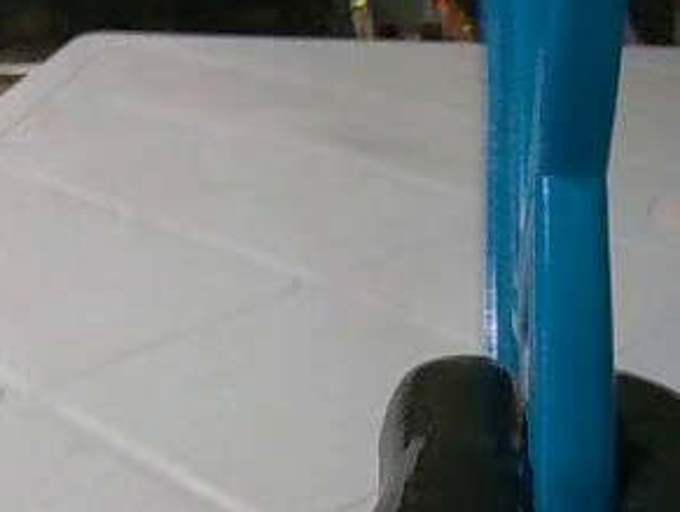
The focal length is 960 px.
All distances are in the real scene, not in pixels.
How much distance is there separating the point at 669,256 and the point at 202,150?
0.257 m

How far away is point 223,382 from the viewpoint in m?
0.311

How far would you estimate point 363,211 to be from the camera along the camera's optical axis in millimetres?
443

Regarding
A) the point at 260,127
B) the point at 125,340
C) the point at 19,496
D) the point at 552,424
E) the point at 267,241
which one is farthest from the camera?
the point at 260,127

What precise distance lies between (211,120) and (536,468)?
52.8 cm

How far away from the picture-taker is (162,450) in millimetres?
278

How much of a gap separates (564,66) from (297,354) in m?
0.260

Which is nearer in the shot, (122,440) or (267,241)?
(122,440)

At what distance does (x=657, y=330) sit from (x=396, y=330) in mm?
95

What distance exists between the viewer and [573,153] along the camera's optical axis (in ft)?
0.246

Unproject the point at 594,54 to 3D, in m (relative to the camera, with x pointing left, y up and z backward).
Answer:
(-0.019, 0.015, -0.072)

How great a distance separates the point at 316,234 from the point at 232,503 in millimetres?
183

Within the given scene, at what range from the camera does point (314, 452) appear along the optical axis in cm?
27.4

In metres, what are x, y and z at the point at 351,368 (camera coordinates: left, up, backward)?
(-0.004, -0.037, -0.316)

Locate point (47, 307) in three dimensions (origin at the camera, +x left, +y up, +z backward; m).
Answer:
(0.103, -0.019, -0.362)

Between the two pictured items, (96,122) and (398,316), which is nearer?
(398,316)

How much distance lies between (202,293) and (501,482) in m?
0.307

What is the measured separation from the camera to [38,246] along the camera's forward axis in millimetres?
415

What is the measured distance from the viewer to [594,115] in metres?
0.074

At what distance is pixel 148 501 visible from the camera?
256mm

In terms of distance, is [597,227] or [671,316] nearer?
[597,227]

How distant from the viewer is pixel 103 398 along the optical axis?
304mm

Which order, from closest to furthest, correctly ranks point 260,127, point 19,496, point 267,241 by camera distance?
point 19,496 → point 267,241 → point 260,127
